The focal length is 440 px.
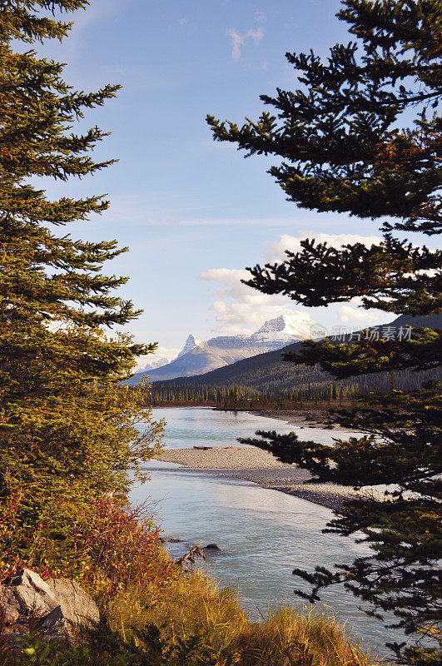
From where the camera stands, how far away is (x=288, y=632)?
8.28 meters

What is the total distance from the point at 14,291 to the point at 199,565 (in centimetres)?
1103

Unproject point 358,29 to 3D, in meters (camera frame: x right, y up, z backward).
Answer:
(2.02, 4.47, -6.41)

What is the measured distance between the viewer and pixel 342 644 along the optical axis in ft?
28.0

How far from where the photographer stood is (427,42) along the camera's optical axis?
6082mm

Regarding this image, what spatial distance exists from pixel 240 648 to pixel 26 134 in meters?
11.3

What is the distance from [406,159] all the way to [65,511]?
10.0 metres

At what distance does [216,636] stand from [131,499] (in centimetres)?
1787

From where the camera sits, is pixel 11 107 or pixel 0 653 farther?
pixel 11 107

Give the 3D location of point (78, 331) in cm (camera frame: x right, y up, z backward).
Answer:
(-366, 3, -1120)

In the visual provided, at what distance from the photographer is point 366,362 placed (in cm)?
637

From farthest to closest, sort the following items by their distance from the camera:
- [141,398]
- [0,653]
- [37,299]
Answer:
[141,398] > [37,299] > [0,653]

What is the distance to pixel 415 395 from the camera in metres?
6.98

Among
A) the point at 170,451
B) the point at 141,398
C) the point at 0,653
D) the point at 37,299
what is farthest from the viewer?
the point at 170,451

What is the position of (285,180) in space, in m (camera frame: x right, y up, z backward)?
(0.96, 2.28, -6.49)

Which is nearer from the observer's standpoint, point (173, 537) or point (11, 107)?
point (11, 107)

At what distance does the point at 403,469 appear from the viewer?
5.51 m

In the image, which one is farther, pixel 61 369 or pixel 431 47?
pixel 61 369

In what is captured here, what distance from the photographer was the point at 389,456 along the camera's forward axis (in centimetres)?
542

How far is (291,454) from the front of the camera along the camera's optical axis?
19.9 ft

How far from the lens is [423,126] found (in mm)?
6664

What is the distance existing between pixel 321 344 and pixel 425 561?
3010mm

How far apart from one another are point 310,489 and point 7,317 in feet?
80.6
